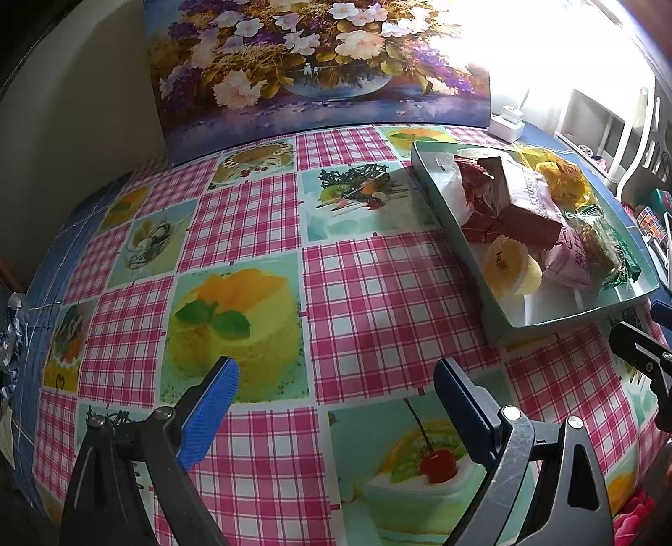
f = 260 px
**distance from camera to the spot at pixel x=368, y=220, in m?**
0.225 m

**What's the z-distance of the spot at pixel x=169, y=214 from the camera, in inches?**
10.7 in

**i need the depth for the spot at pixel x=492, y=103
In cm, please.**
41.2 cm

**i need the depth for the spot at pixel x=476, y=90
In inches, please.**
12.2 in

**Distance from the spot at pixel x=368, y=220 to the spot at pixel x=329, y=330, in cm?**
11.0 cm

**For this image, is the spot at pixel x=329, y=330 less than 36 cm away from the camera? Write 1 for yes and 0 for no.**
1

